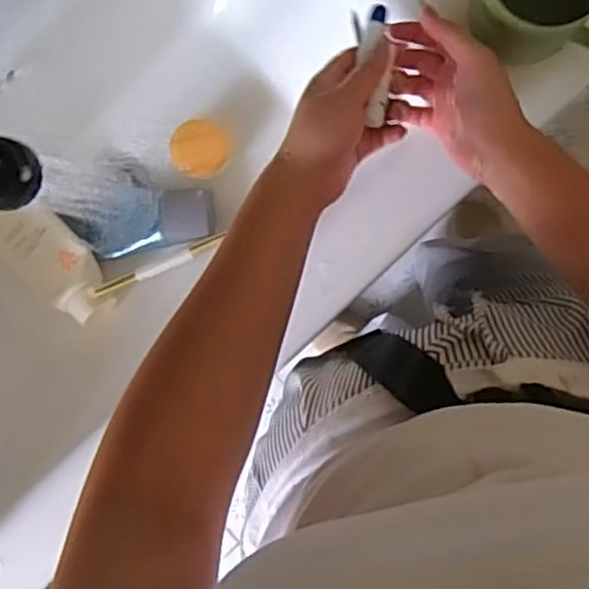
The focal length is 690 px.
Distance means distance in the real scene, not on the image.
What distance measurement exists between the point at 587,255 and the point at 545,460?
0.16 m

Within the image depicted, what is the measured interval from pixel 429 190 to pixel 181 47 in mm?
285

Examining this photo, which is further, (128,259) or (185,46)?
(128,259)

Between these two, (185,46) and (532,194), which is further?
(185,46)

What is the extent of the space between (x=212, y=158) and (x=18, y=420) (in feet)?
1.02

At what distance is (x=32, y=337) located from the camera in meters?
0.69

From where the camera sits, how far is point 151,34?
64.3cm

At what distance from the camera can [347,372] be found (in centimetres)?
47.3

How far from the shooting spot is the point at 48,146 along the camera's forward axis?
682 mm

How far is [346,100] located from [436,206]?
151 mm

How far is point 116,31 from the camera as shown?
2.063ft

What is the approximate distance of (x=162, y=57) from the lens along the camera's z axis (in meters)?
0.66

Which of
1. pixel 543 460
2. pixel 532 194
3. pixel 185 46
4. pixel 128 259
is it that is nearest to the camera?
pixel 543 460

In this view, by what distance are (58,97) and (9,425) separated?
31.3 centimetres

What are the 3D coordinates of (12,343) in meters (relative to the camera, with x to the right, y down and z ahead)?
(-0.270, 0.043, 0.686)

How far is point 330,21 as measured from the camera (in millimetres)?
610

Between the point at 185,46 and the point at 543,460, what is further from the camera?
the point at 185,46

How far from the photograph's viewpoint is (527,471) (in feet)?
1.00

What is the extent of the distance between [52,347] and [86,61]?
0.28 metres

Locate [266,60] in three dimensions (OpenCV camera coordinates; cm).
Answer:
(-2.6, -22.9, 65.7)

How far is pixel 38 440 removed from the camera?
688 mm

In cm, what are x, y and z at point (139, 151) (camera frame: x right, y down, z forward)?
(-16.1, -15.3, 72.6)

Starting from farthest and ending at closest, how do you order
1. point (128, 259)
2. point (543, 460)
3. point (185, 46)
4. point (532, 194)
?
point (128, 259) > point (185, 46) > point (532, 194) > point (543, 460)
